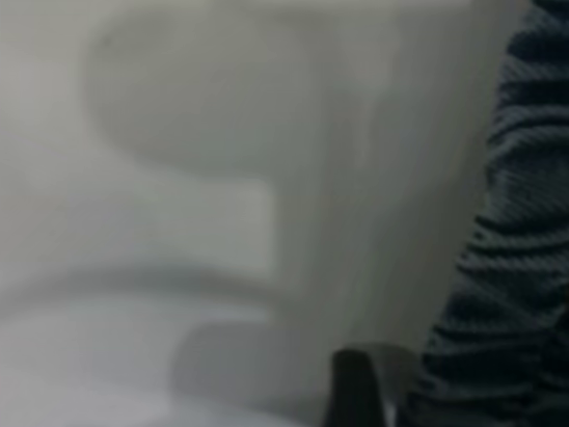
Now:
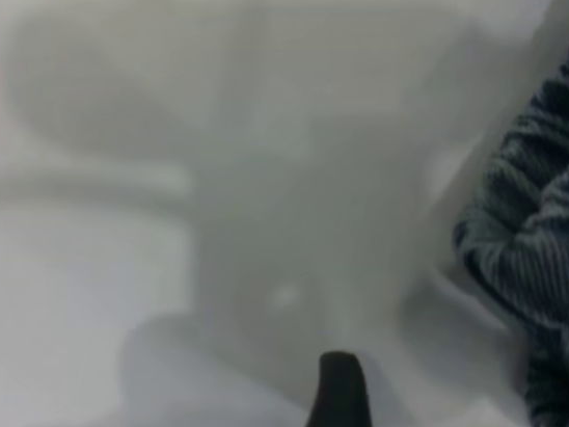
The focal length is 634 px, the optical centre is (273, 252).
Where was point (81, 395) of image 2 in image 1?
out of view
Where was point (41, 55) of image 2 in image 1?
out of view
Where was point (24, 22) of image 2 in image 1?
out of view
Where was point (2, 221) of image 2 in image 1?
out of view
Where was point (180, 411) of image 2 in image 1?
out of view
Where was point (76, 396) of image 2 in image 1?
out of view
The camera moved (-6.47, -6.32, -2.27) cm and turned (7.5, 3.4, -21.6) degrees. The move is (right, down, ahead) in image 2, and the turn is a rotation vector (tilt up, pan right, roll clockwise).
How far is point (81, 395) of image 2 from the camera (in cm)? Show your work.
Same point in image 1: out of view, so can't triangulate
Depth ≈ 12.0 cm
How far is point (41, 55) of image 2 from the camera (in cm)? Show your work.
Same point in image 1: out of view, so can't triangulate
Depth ≈ 11.7 cm
